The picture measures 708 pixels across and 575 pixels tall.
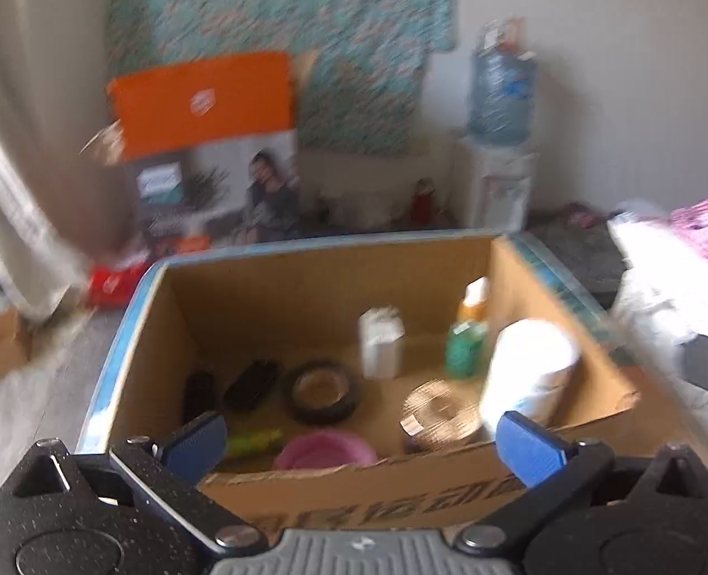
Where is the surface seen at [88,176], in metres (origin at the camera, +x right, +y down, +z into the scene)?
(-0.959, -0.418, 1.255)

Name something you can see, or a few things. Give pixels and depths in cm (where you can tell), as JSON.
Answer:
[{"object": "white tub", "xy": [528, 378], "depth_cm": 24.6}, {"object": "black ring-shaped tin", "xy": [321, 389]}, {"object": "gold ribbed round tin", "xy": [436, 414], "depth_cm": 29.1}, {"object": "open cardboard box", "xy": [301, 294], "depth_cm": 38.5}, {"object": "yellow-green tube", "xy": [251, 440], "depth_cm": 30.7}, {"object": "small white bottle", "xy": [380, 342], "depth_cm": 36.0}]

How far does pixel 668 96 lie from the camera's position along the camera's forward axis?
158.7 cm

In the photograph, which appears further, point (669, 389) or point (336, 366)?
point (669, 389)

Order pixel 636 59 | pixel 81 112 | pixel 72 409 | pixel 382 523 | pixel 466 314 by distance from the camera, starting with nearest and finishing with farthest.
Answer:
1. pixel 382 523
2. pixel 466 314
3. pixel 72 409
4. pixel 81 112
5. pixel 636 59

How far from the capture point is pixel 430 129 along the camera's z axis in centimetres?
169.7

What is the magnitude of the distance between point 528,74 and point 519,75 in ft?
0.14

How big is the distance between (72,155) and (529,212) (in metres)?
1.98

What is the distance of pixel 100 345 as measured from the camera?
1132 mm

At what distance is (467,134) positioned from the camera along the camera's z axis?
166.9cm

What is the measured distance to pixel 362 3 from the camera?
54.00 inches

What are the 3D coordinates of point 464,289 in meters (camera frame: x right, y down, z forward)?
(0.111, 0.001, 0.411)

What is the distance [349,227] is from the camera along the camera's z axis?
1.75 metres

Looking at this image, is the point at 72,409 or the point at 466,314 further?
the point at 72,409

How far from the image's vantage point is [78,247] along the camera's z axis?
1181 mm

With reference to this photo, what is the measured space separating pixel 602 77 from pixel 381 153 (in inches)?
45.91

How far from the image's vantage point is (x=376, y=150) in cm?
172.7

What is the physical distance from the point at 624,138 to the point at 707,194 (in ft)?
2.93
